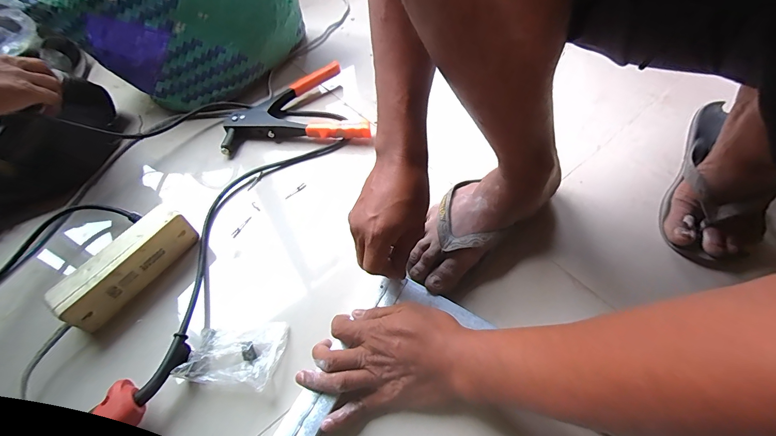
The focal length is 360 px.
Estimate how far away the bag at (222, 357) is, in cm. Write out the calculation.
Edges: (174, 368), (268, 383)
Real size ≈ 10.1 cm
Size in pixels = √((268 - 174)² + (383 - 368)²) = 95 px
Depth = focal length · real size / size in pixels = 360 · 10.1 / 95 = 38.3 cm
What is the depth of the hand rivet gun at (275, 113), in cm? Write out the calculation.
Edges: (220, 144), (369, 124)
Real size ≈ 26.1 cm
Size in pixels = √((369 - 220)² + (144 - 124)²) = 150 px
Depth = focal length · real size / size in pixels = 360 · 26.1 / 150 = 62.6 cm
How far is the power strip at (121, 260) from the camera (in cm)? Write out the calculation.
Edges: (58, 319), (186, 219)
Real size ≈ 19.6 cm
Size in pixels = √((186 - 58)² + (319 - 219)²) = 162 px
Depth = focal length · real size / size in pixels = 360 · 19.6 / 162 = 43.6 cm
